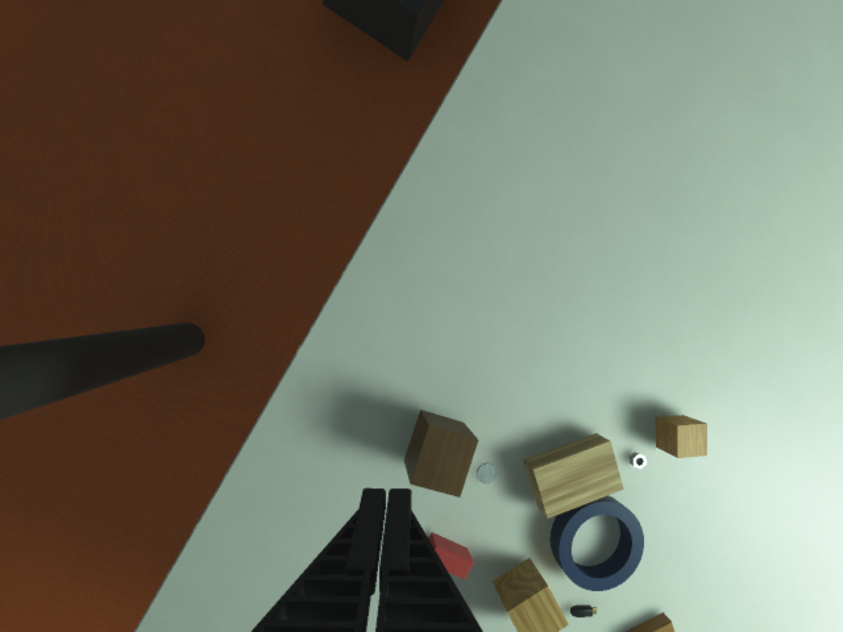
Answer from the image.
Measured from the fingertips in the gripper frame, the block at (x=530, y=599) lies 13 cm to the right, 31 cm down and 27 cm forward.
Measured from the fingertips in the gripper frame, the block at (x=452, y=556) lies 4 cm to the right, 28 cm down and 29 cm forward.
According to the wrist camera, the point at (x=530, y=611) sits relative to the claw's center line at 33 cm down.
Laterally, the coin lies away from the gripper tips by 9 cm to the right.
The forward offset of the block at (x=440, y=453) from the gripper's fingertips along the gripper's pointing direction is 27 cm.
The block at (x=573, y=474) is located 42 cm from the end effector's fingertips.
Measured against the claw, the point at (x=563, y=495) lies right.
